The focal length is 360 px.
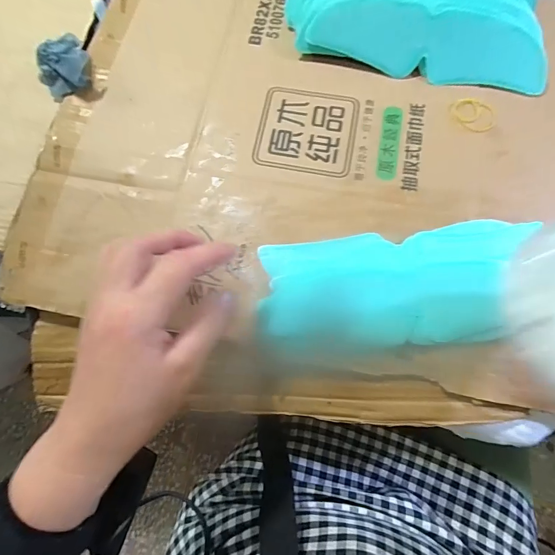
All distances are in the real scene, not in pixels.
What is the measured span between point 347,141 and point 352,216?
0.074 meters

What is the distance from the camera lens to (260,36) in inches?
14.51

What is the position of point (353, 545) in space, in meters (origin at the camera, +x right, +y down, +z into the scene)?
(0.064, 0.223, 0.299)

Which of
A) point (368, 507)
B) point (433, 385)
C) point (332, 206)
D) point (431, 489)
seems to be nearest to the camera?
point (433, 385)

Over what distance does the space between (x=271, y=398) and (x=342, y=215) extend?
16.9 cm

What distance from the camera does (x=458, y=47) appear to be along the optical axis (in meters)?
0.332

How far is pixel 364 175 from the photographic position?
1.055 feet

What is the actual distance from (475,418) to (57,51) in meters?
0.483

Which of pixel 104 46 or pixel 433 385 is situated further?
pixel 104 46

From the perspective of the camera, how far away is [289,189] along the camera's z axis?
32.0cm

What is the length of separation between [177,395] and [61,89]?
324 mm

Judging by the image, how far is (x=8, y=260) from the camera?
31.2cm

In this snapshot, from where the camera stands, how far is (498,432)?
11.40 inches

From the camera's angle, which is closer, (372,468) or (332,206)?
(332,206)

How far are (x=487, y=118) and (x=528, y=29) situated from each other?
0.280 ft

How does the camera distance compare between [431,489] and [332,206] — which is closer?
[332,206]

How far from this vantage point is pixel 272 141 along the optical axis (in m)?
0.332

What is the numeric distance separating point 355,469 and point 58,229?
15.44 inches

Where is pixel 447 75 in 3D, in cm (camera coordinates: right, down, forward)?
(16.1, -19.2, 34.2)

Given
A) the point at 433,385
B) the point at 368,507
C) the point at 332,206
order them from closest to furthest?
1. the point at 433,385
2. the point at 332,206
3. the point at 368,507

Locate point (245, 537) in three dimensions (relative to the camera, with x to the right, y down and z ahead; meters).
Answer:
(-0.030, 0.241, 0.333)

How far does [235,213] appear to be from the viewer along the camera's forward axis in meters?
0.313

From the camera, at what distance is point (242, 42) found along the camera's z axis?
0.366 m
